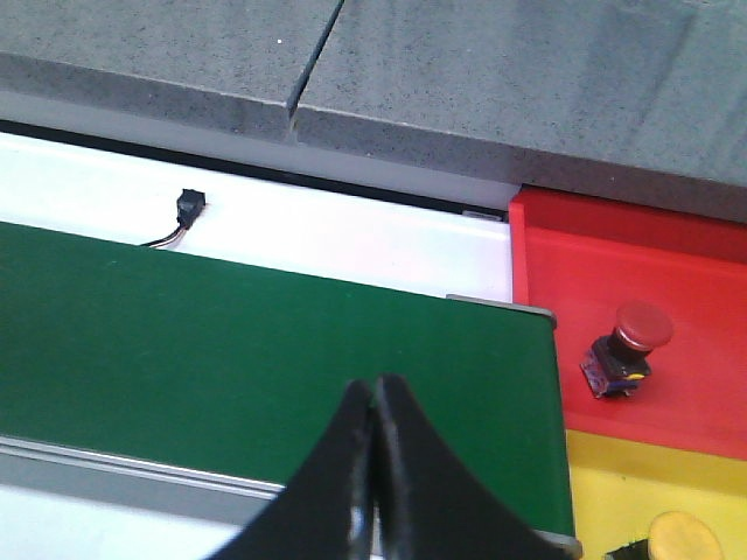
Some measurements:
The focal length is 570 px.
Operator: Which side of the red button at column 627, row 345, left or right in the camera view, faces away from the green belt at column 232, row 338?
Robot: Right
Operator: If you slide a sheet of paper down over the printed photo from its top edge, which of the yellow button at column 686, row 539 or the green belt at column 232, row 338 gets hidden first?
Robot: The green belt
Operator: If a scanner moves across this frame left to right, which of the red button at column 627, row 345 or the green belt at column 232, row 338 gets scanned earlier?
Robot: The green belt
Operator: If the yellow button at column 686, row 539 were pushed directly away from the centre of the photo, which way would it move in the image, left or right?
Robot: Right
